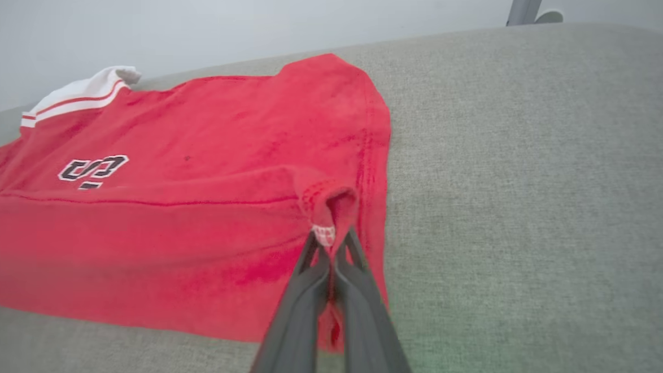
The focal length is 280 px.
Input: distance camera pixel 345,55
Round it. Spell it out.
Output: twenty-nine centimetres
Input: distance camera pixel 597,212
Round it. Spell it out.
Output: sixteen centimetres
Input: distance camera pixel 478,209
Round it. Spell it out.
Output: seventeen centimetres
Input: distance camera pixel 165,97
Round it. Spell it out.
Output: twenty-eight centimetres
Input: distance camera pixel 510,183
Round it. Spell it out.
Output: seventeen centimetres
Input: distance camera pixel 162,22
Round it. Spell it out.
Output: forty-five centimetres
Input: need distance pixel 345,55 to pixel 597,212
Round it. Spell it out.
Output: twenty-four centimetres
Input: What's the distance to pixel 164,63 from the camera position? Round it. Spell it out.
Output: fifty-one centimetres
